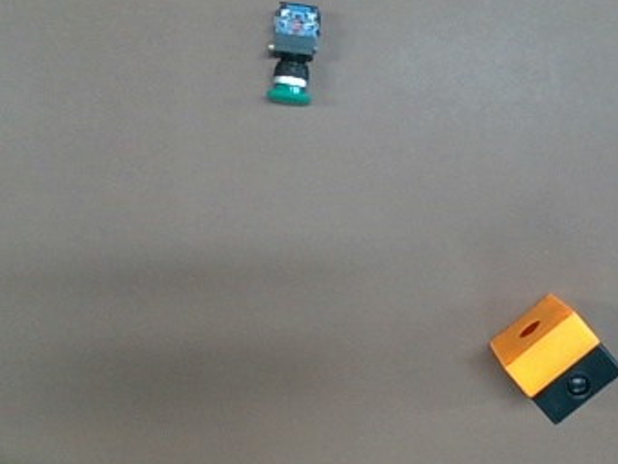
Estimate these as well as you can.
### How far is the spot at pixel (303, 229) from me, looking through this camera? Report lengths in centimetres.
Looks like 62.7 centimetres.

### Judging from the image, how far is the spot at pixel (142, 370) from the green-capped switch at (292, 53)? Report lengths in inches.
It's about 12.5 inches.

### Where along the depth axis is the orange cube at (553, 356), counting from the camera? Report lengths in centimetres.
54.8 centimetres from the camera.

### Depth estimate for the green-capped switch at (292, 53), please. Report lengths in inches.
It's roughly 23.2 inches from the lens.

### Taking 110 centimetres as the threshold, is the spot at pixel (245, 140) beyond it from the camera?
No.

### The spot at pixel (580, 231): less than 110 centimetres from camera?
Yes.

